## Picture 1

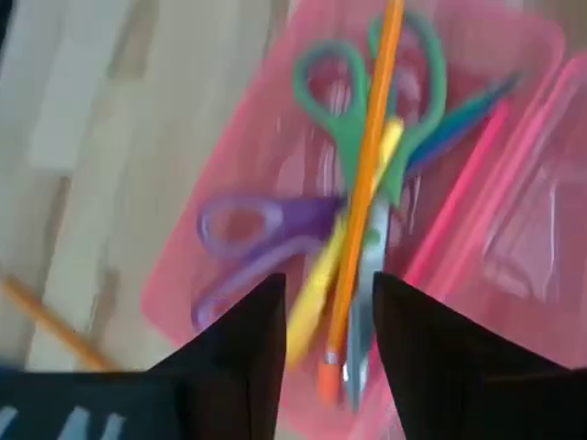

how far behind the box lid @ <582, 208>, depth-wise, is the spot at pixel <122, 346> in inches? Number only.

2.3

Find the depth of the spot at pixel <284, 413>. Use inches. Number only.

8.2

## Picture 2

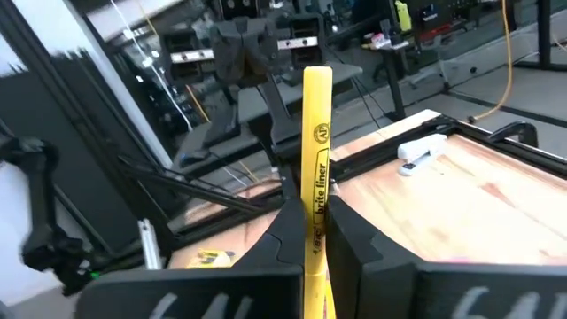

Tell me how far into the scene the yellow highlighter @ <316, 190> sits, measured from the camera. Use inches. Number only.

3.7

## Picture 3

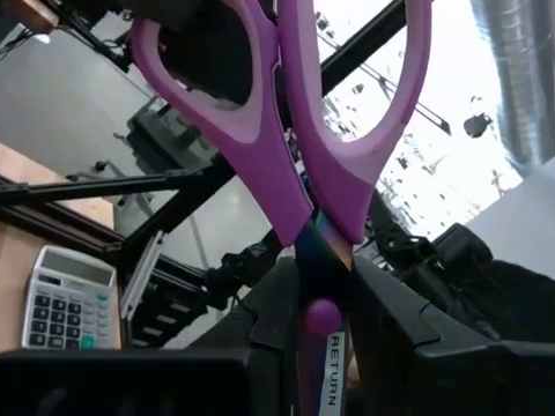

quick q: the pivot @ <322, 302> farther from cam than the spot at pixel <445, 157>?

no

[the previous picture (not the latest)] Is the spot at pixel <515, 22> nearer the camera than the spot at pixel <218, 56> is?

no

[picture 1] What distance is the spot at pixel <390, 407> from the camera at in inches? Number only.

7.7

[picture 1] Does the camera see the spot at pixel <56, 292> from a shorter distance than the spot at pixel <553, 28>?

no

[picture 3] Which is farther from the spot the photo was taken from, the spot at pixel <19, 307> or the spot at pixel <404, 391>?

spot at pixel <19, 307>

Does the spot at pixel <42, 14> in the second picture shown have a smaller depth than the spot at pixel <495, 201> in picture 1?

no

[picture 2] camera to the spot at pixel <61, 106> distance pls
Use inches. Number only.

20.8

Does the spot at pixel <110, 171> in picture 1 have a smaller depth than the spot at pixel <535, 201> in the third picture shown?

yes

